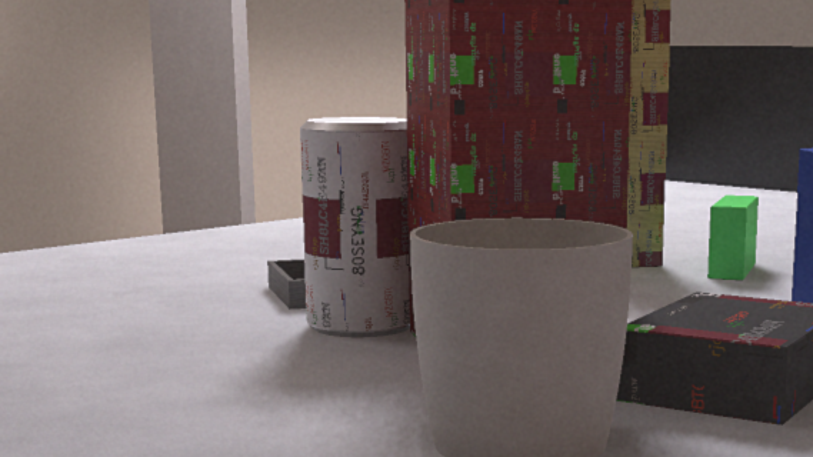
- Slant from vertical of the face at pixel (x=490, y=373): 6 deg
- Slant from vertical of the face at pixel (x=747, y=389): 0 deg
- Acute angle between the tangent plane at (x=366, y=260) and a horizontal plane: 90 deg
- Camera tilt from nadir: 82 deg
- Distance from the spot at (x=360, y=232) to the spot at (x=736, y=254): 31.5 centimeters
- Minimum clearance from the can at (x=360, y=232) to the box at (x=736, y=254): 25.0 centimeters
